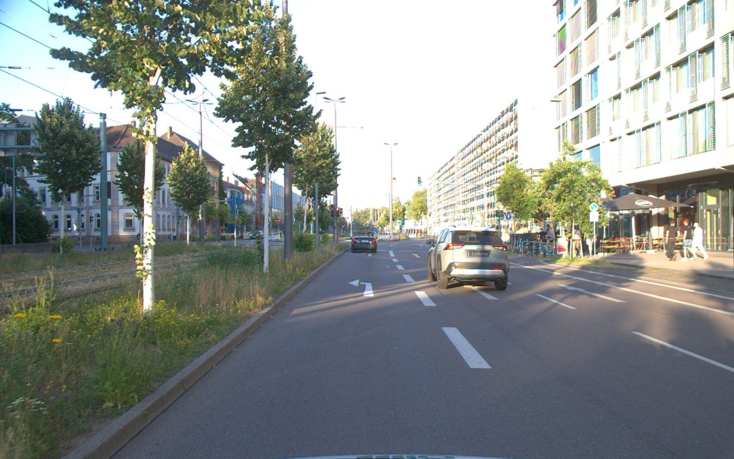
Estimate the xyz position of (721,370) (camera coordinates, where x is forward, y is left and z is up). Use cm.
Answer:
(714, -403, -159)

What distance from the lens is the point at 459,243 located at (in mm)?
15528

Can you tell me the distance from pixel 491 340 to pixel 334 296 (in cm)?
598

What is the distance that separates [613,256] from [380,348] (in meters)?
29.5

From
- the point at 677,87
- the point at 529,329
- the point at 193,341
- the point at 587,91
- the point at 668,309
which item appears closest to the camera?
the point at 193,341

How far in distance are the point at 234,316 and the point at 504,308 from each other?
19.1 ft

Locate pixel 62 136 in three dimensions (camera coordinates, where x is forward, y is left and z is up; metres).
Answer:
(27.60, 13.86, 3.80)

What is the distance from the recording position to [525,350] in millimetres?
8218

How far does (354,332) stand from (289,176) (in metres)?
14.8

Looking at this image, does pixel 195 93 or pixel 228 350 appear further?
pixel 195 93

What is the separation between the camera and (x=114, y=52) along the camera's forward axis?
27.8 ft

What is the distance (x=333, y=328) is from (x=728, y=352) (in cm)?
555

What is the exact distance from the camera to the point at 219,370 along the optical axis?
6638 millimetres

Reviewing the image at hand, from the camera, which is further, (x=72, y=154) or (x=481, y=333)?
(x=72, y=154)

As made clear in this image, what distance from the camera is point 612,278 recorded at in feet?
70.4

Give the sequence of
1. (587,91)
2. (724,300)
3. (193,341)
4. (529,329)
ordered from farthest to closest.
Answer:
(587,91) → (724,300) → (529,329) → (193,341)

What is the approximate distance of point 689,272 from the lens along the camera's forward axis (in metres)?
23.0

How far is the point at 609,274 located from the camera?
77.5 feet

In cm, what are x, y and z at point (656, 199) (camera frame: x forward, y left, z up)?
(3748, -1720, 155)

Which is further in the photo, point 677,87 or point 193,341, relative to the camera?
point 677,87

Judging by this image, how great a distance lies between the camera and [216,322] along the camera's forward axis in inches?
349

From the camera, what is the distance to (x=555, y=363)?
7.36 meters

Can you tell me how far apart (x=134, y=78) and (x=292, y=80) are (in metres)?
9.74
